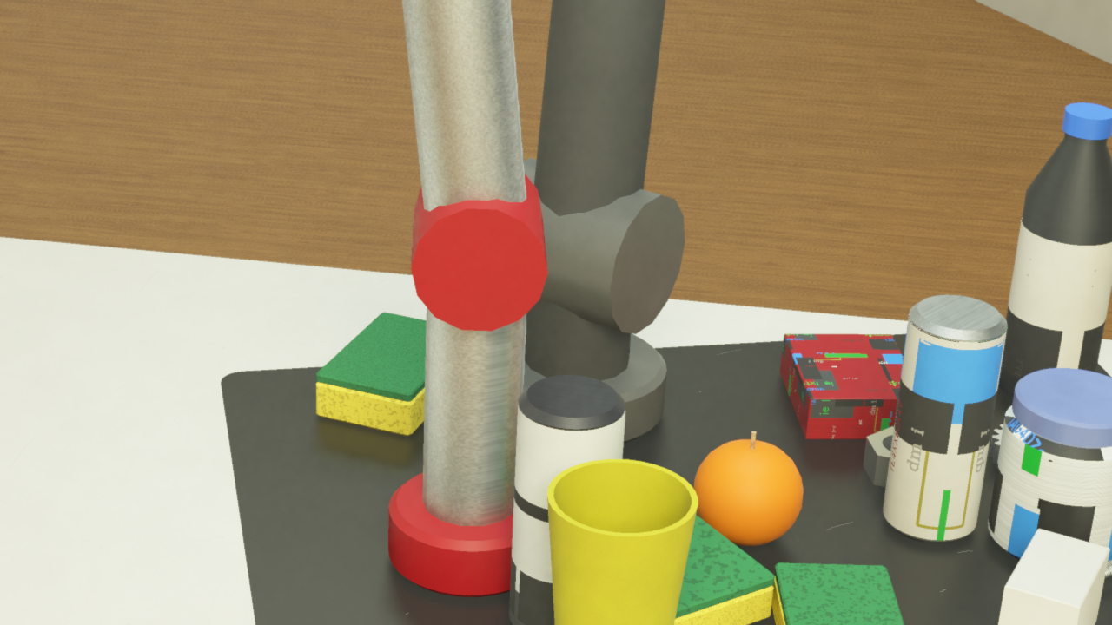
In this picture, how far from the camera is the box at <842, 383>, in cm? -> 126 cm
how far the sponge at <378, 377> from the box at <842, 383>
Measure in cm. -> 29 cm
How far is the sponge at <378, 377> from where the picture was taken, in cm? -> 124 cm
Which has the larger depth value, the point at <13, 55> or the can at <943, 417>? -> the point at <13, 55>
